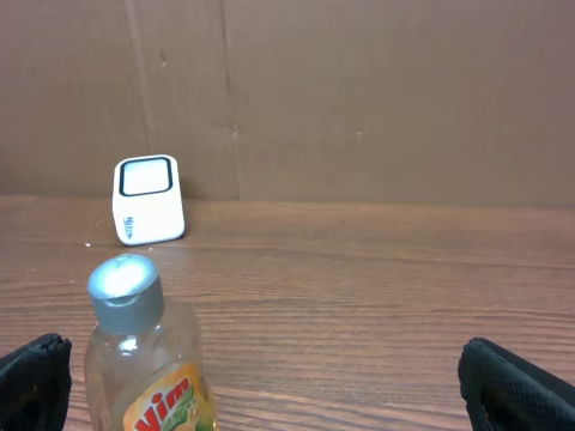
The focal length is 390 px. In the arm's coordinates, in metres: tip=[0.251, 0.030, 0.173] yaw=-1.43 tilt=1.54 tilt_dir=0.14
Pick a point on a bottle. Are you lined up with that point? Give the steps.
Bottle: at (149, 395)
Spot straight below the gripper: below the image
Offset right in the image ≈ -0.061 m
Offset up in the image ≈ 0.053 m
Image right, in the arm's axes = (cos(yaw), sin(yaw)) = (cos(-1.43), sin(-1.43)) = (0.140, -0.990)
Image up, in the arm's axes = (-sin(yaw), cos(yaw)) = (0.990, 0.140)
Move = offset right × image right + offset up × image up = -0.061 × (0.140, -0.990) + 0.053 × (0.990, 0.140) = (0.044, 0.068) m
Target = tip + move = (0.251, 0.030) + (0.044, 0.068) = (0.295, 0.098) m
Length of the move = √(0.044² + 0.068²) = 0.081 m
Lined up (within 0.02 m)? 0.081 ≥ 0.02, so no
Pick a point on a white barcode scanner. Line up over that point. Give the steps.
White barcode scanner: at (149, 216)
Spot straight below the gripper: below the image
Offset right in the image ≈ -0.172 m
Offset up in the image ≈ 0.387 m
Image right, in the arm's axes = (cos(yaw), sin(yaw)) = (cos(-1.43), sin(-1.43)) = (0.140, -0.990)
Image up, in the arm's axes = (-sin(yaw), cos(yaw)) = (0.990, 0.140)
Move = offset right × image right + offset up × image up = -0.172 × (0.140, -0.990) + 0.387 × (0.990, 0.140) = (0.359, 0.224) m
Target = tip + move = (0.251, 0.030) + (0.359, 0.224) = (0.610, 0.254) m
Length of the move = √(0.359² + 0.224²) = 0.423 m
Already lined up (within 0.02 m)? 0.423 ≥ 0.02, so no
